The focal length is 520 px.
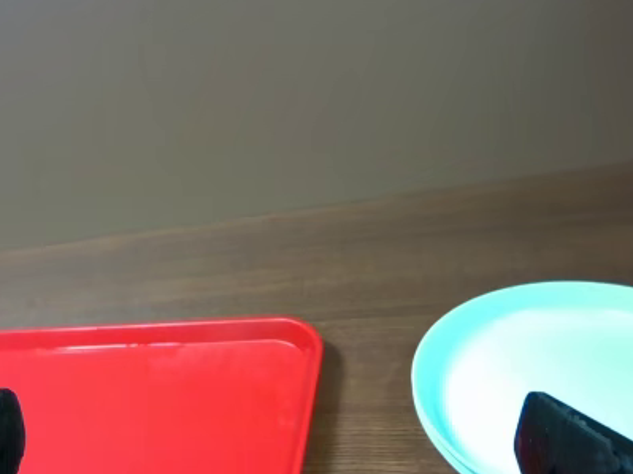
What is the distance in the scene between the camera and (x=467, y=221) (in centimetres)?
52.8

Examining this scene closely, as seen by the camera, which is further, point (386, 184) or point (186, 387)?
point (386, 184)

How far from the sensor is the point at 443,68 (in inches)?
21.38

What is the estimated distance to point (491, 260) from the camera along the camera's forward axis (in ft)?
1.511

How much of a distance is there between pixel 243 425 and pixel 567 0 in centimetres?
48.0

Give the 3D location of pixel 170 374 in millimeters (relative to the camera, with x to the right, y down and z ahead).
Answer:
(-114, 108, 395)

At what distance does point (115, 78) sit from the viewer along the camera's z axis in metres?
0.573

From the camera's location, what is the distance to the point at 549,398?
92 millimetres

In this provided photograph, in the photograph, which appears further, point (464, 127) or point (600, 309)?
point (464, 127)

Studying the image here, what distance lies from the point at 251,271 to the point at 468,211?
9.11 inches

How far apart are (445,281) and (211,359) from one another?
0.203 m

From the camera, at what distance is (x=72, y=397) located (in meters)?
0.390

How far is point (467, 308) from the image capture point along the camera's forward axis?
36.8cm

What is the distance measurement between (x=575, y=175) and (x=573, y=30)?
0.148m

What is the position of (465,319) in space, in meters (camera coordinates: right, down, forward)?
(0.101, 0.056, 0.364)

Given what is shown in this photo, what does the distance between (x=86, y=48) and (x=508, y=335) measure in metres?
0.519

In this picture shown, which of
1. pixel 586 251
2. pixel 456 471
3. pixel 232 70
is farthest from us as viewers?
pixel 232 70

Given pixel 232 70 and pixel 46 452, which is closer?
pixel 46 452

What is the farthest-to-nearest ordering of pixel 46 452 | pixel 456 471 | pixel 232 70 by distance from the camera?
pixel 232 70 → pixel 46 452 → pixel 456 471

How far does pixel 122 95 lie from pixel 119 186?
0.120 m

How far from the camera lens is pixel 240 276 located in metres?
0.514

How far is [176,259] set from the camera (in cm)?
57.7

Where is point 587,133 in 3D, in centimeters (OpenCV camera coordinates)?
(28.4, -10.9, 56.5)
